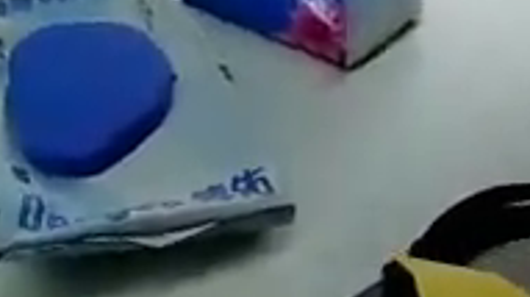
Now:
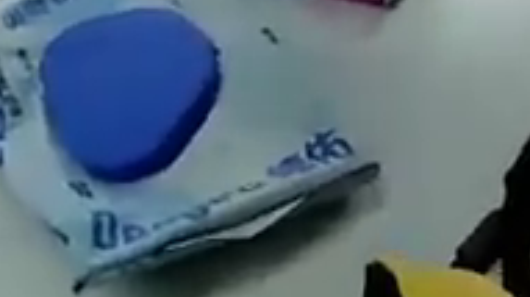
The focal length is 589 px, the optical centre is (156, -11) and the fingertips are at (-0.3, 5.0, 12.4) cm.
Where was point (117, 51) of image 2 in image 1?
[83, 57]
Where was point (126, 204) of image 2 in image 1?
[56, 195]
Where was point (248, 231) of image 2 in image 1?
[158, 242]
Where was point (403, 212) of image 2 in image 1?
[307, 257]
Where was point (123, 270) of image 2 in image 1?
[39, 251]
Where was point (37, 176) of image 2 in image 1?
out of view
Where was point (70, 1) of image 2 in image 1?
[54, 2]
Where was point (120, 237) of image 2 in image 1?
[44, 222]
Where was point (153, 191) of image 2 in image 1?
[84, 189]
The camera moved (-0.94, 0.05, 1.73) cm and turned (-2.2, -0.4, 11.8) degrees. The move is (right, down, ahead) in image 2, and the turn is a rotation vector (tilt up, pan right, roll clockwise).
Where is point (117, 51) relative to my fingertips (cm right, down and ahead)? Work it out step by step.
Match in image 1: (83, 57)
Lens distortion: small
Corrected for the turn = (83, 57) rotated by (2.2, 0.4, -11.8) degrees = (100, 47)
Shift in x = 100 - 117 = -17 px
Pixels from centre = 100 - 156 = -56 px
Depth = (focal length * move right - pixels from centre * move ahead) / shift = (589 * (-0.94) - (-56) * 1.73) / (-17) = (-553.66 - (-96.88)) / (-17) = -456.78 / (-17) = 26.9 cm
Right of the camera = (x - centre x) * depth / focal length = (117 - 156) * 26.9 / 589 = -1.8 cm
Down from the camera = (y - centre y) * depth / focal length = (51 - (-11)) * 26.9 / 589 = 2.8 cm
From the fingertips = (right, down, depth) - fingertips = (-1.8, 2.8, 26.9) - (-0.3, 5.0, 12.4) = (-1.5, -2.2, 14.5) cm
Between the fingers? no
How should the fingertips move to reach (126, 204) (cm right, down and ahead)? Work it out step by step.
Match in image 1: (56, 195)
Lens distortion: too large to triangulate
Depth: about 19.3 cm
Right of the camera: about -1.0 cm
Down from the camera: about 7.4 cm
From the fingertips = (right, down, depth) - fingertips = (-1.0, 7.4, 19.3) - (-0.3, 5.0, 12.4) = (-0.7, 2.4, 6.9) cm
Between the fingers? no
